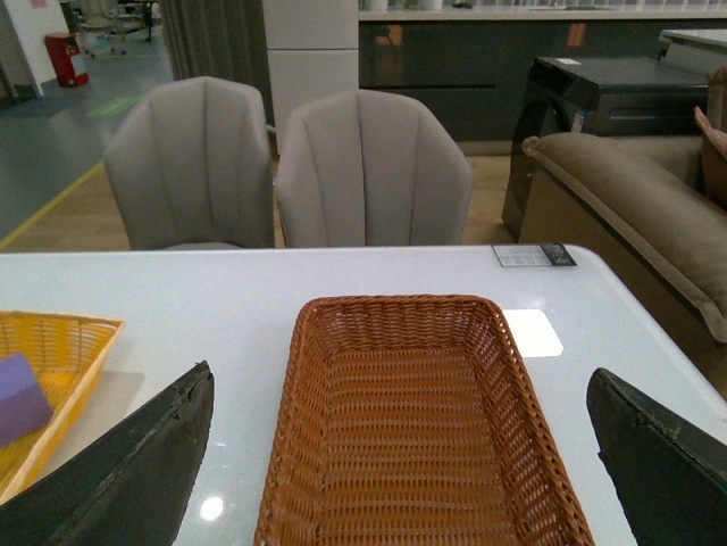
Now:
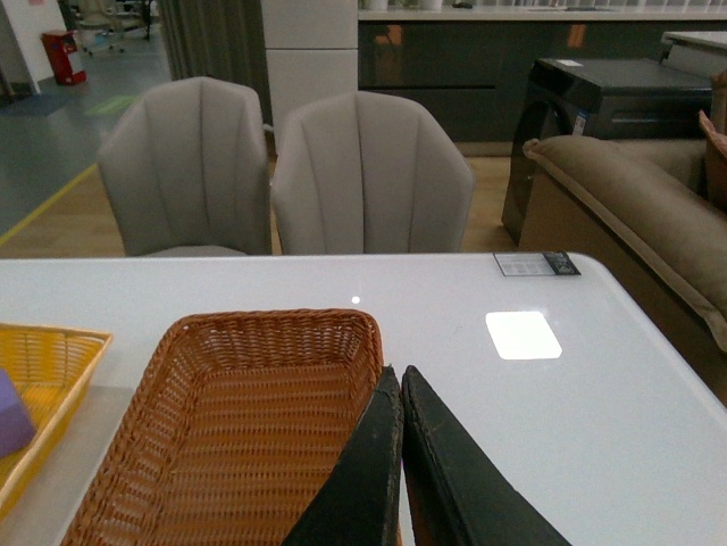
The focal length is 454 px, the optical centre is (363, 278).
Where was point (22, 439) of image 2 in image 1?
[40, 419]
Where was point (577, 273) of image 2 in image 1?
[573, 264]
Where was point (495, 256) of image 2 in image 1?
[494, 248]
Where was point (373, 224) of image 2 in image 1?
[374, 220]
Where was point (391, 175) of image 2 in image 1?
[392, 171]
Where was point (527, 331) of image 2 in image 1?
[528, 320]
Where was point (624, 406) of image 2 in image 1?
hidden
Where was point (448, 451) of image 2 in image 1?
on the gripper
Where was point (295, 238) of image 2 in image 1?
[298, 233]
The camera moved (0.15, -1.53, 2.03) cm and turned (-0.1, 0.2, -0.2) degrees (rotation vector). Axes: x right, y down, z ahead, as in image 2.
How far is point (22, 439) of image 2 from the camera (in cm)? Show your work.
Same point in image 1: (40, 419)
Lens distortion: small
With the camera's turn undone = (40, 419) rotated by (0.1, -0.2, 0.2) degrees = (37, 417)
Disparity in y = 417 − 439 = -22 px
Pixels from centre = 417 − 278 = 139 px
Depth = (focal length × move down − pixels from centre × move ahead) ÷ disparity = (454 × (-1.53) − 139 × 2.03) ÷ (-22) = (-694.62 − 282.17) ÷ (-22) = -976.79 ÷ (-22) = 44.4 cm
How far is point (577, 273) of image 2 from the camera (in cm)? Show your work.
Same point in image 1: (573, 264)
Lens distortion: small
With the camera's turn undone = (573, 264) rotated by (0.1, -0.2, 0.2) degrees = (571, 264)
Disparity in y = 264 − 273 = -9 px, too small to triangulate
Estimated depth ≈ 78.6 cm
